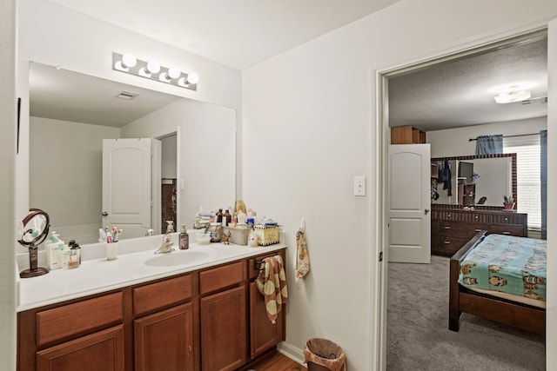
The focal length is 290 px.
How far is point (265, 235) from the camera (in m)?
2.252
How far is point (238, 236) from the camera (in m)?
2.324
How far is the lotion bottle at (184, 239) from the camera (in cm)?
217.4
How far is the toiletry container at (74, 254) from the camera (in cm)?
167.8
